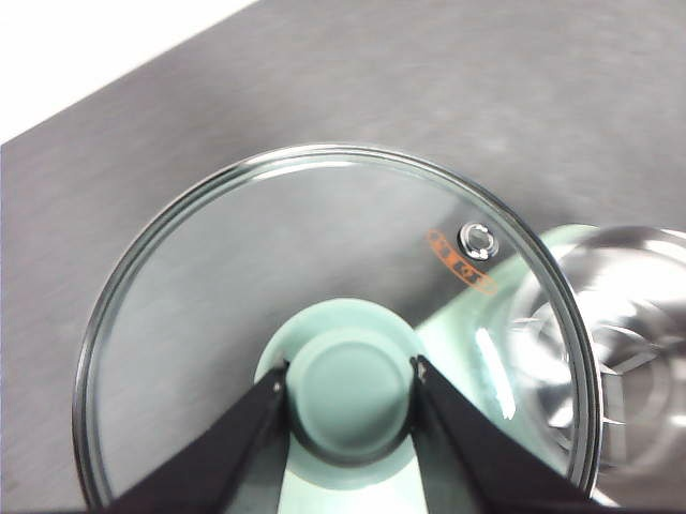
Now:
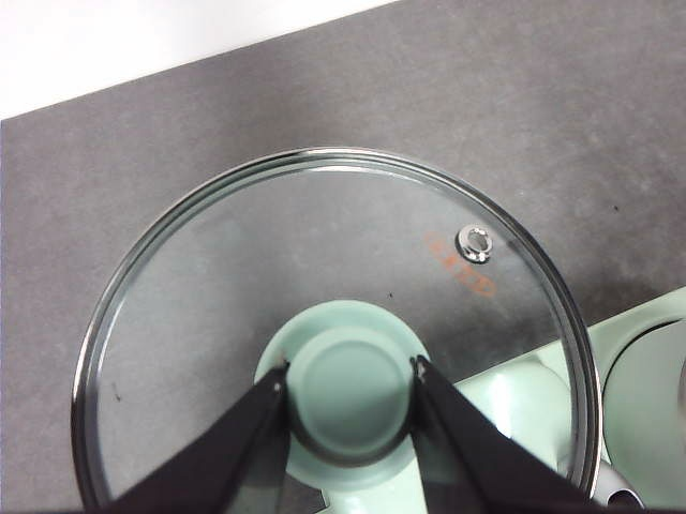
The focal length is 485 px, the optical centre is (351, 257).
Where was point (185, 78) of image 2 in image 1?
[25, 145]
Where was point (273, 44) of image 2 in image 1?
[109, 90]
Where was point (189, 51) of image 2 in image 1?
[23, 118]
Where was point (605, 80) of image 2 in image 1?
[444, 52]
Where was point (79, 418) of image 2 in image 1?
moved
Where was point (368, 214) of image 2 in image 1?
[233, 240]
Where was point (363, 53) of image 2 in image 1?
[202, 78]
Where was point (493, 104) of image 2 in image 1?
[340, 101]
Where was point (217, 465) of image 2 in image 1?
on the gripper
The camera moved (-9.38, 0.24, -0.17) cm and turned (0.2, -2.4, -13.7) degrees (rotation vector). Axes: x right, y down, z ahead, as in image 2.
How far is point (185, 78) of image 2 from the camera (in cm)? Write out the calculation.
In image 1: (25, 145)
Lens distortion: small
Corrected for the turn = (25, 145) rotated by (-0.2, 2.4, 13.7) degrees = (88, 80)
Disparity in x = 88 - 185 = -97 px
Pixels from centre = 88 - 351 = -263 px
Depth = (focal length * move right - pixels from centre * move ahead) / disparity = (485 * (-9.38) - (-263) * (-0.17)) / (-97) = (-4549.3 - 44.71) / (-97) = -4594.01 / (-97) = 47.4 cm
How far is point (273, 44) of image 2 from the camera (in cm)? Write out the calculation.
In image 1: (109, 90)
Lens distortion: small
Corrected for the turn = (109, 90) rotated by (-0.2, 2.4, 13.7) degrees = (179, 46)
Disparity in x = 179 - 273 = -94 px
Pixels from centre = 179 - 351 = -172 px
Depth = (focal length * move right - pixels from centre * move ahead) / disparity = (485 * (-9.38) - (-172) * (-0.17)) / (-94) = (-4549.3 - 29.24) / (-94) = -4578.54 / (-94) = 48.7 cm
